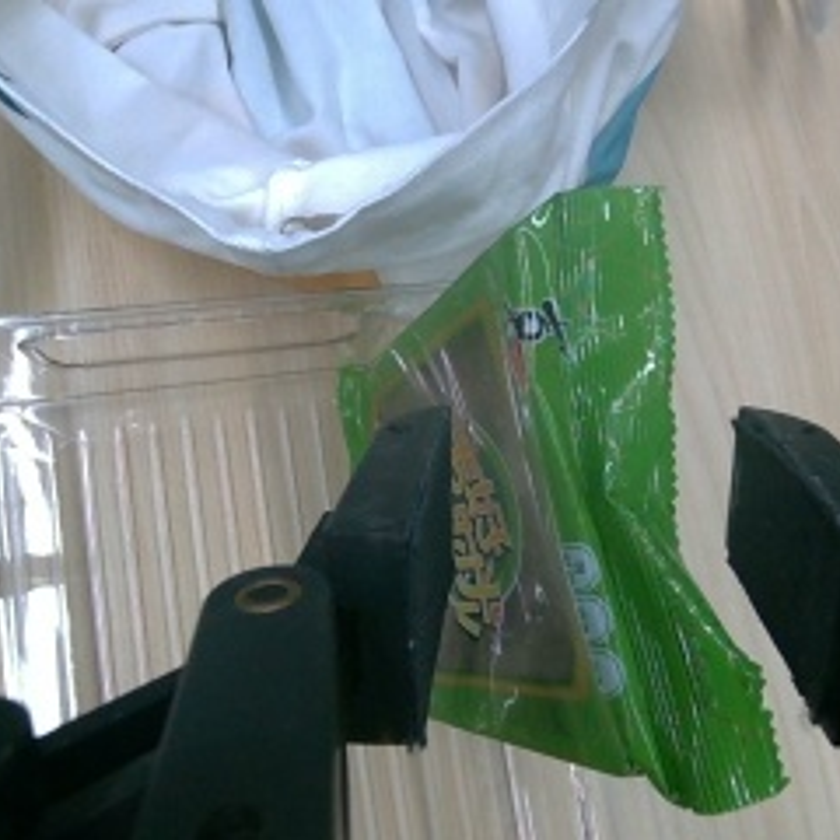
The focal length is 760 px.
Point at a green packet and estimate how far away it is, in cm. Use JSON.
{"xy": [593, 670], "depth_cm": 14.3}
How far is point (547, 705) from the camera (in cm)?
16.0
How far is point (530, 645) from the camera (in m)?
0.17
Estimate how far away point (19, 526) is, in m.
0.23
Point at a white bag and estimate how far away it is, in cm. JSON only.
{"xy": [309, 134], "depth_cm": 26.0}
